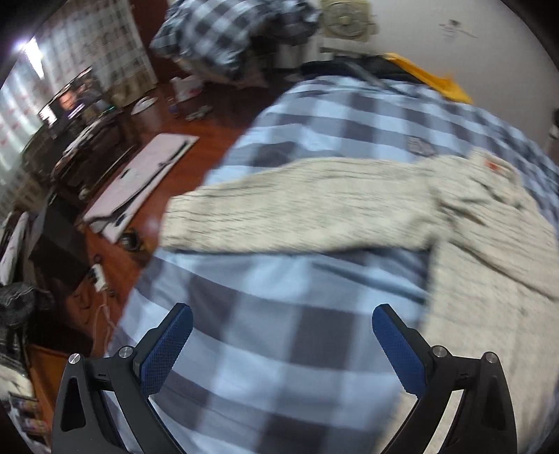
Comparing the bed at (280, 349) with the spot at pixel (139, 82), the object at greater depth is the spot at pixel (139, 82).
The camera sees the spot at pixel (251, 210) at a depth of 334 millimeters.
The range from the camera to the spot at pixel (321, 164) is 344 millimeters.
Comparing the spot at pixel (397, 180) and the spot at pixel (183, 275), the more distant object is the spot at pixel (397, 180).
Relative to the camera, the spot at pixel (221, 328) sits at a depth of 251 millimeters.
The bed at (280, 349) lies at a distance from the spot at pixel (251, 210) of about 210 millimeters.
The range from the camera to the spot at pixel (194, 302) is 269 millimeters.
